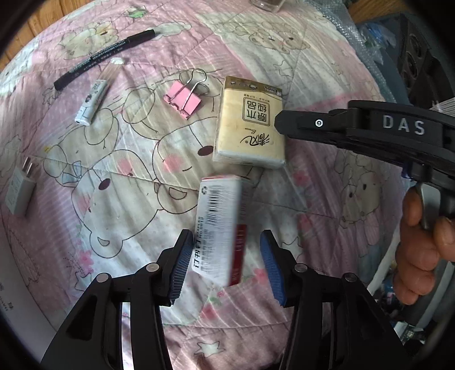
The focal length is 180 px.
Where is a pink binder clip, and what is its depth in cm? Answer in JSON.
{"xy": [183, 99], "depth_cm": 13.2}
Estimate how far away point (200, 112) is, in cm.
14.2
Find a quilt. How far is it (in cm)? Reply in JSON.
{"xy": [119, 176], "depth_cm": 11.9}
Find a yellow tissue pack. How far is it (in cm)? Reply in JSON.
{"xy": [250, 125], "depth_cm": 12.2}
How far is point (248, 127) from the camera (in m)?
0.12
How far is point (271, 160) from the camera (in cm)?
12.5
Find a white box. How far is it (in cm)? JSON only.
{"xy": [220, 227], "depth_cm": 10.8}
